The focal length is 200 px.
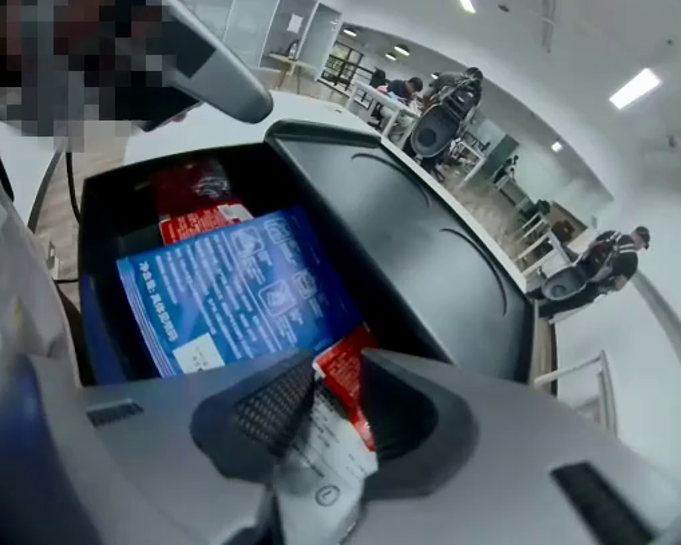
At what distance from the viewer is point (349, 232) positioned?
105 millimetres

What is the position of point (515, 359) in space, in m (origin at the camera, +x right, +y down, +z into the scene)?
(0.114, 0.060, 0.105)

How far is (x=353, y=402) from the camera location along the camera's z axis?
10.2cm

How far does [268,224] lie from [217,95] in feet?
0.259

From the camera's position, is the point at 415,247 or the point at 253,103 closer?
the point at 253,103

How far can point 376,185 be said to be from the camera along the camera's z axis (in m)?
0.147

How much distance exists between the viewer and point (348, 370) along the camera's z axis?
111 millimetres

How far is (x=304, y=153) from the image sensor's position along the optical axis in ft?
0.427

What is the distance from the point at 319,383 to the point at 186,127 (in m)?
0.344

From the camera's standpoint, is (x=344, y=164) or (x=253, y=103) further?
(x=344, y=164)

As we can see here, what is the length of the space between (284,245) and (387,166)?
132 millimetres

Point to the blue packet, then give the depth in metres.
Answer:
[232,292], 0.101 metres

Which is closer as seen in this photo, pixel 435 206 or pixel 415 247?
pixel 415 247

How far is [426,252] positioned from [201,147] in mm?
275

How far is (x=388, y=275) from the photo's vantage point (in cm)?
10.0

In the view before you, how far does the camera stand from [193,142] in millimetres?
191

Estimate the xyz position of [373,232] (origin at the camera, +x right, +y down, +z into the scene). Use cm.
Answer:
(1.9, -2.3, 11.3)

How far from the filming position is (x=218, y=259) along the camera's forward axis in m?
0.101
